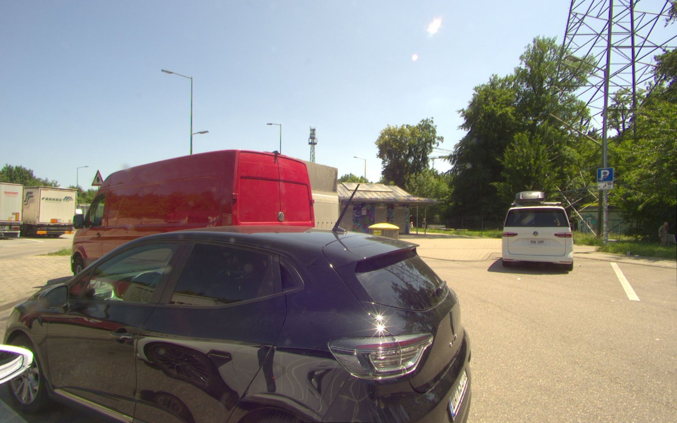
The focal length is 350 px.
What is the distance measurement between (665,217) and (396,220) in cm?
1886

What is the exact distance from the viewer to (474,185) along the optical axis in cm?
5278

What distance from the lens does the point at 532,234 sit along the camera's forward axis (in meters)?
9.99

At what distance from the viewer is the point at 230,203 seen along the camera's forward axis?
4913 mm

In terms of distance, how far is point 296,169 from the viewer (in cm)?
591

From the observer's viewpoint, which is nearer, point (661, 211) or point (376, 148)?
point (661, 211)

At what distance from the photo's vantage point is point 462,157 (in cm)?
5115

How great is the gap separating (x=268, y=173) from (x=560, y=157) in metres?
54.3

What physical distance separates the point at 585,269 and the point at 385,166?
5482 centimetres

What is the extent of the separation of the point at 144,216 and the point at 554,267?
11.4 metres

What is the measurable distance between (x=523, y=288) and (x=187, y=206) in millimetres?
6950

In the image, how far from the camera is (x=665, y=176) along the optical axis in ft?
43.9

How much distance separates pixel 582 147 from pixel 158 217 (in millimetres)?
62056

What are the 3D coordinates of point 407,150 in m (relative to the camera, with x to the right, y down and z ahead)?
(13.12, -12.39, 66.37)

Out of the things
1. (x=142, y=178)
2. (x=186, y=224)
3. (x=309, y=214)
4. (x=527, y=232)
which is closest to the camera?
(x=186, y=224)

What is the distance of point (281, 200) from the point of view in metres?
5.56

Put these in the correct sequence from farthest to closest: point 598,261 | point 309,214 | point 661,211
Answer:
1. point 661,211
2. point 598,261
3. point 309,214

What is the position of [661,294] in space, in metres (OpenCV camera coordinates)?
(6.52, 1.49, 7.00)

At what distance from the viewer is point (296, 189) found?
588cm

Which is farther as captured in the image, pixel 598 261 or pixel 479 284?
pixel 598 261

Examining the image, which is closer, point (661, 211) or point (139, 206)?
point (139, 206)

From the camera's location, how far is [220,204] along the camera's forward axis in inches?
198

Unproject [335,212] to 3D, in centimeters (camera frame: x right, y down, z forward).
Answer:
(-9, -16, 947)
